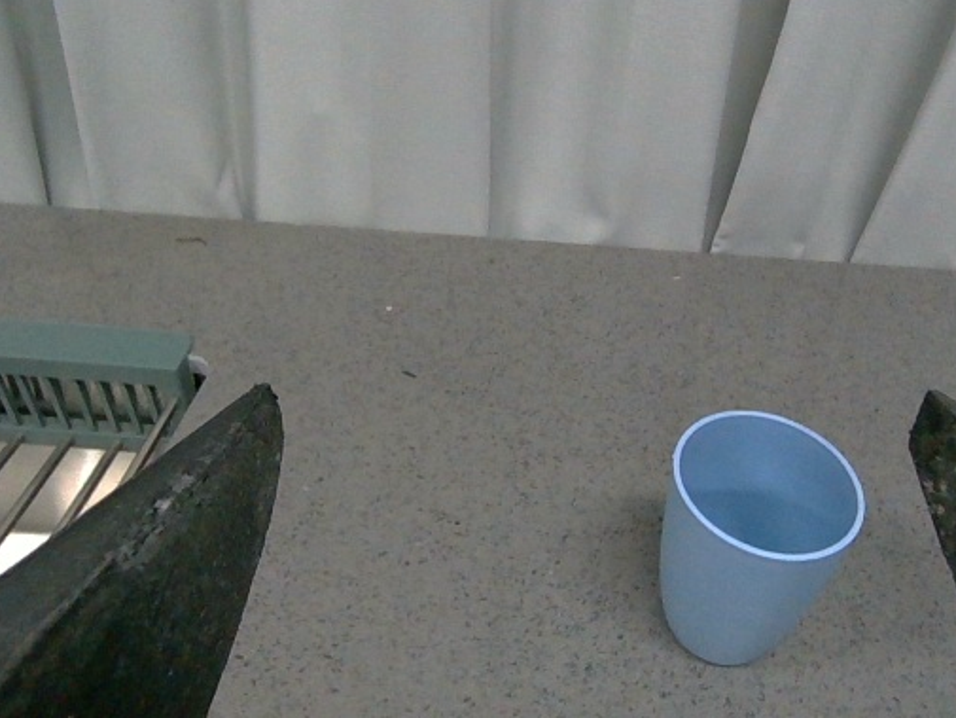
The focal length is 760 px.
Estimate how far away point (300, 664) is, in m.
0.341
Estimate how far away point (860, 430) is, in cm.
49.3
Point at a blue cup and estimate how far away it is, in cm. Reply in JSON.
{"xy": [763, 504], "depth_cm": 36.4}
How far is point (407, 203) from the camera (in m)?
0.647
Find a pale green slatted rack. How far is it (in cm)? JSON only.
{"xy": [61, 387], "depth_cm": 48.2}
